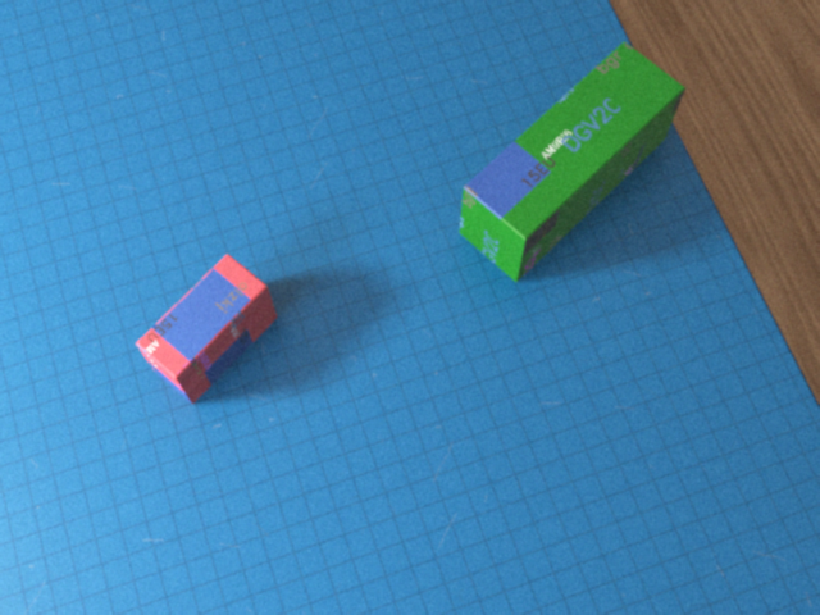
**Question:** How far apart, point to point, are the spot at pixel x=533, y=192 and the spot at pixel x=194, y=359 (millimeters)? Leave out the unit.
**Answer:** 176

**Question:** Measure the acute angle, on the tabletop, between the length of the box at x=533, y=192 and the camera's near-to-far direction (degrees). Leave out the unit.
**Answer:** 45

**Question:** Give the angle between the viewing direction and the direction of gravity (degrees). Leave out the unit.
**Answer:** 22

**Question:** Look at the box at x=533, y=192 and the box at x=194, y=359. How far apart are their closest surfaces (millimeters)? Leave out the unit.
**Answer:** 103

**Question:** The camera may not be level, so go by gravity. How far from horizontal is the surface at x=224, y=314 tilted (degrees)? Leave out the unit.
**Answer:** 1

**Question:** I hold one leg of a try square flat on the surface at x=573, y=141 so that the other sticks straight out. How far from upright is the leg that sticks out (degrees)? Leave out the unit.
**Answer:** 0

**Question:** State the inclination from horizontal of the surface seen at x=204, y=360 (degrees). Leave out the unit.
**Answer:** 89

